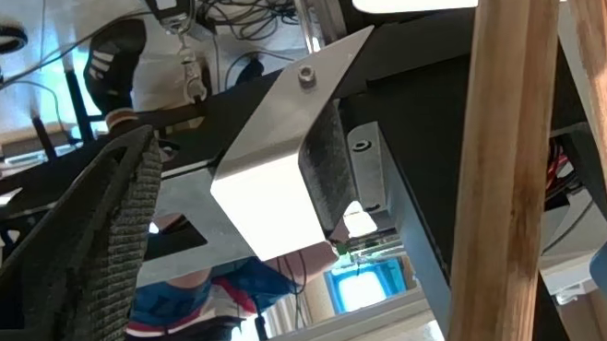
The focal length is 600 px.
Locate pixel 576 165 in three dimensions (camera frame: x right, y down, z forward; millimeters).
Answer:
(190, -3, 407)

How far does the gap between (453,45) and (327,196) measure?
123mm

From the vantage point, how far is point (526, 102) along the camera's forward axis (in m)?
0.092

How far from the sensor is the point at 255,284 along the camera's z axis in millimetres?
1520

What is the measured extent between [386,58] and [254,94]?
7.8 centimetres

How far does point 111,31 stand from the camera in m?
1.399

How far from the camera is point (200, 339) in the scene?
1.548 meters

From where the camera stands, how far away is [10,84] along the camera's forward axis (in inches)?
58.43

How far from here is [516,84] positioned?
0.301 feet

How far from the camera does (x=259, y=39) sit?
5.074 feet

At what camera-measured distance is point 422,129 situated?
0.315 m

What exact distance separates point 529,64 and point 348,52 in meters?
0.259

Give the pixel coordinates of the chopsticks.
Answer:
(510,211)

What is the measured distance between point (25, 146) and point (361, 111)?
1716 millimetres

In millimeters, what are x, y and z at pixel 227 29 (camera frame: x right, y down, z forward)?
(-186, -342, 1467)
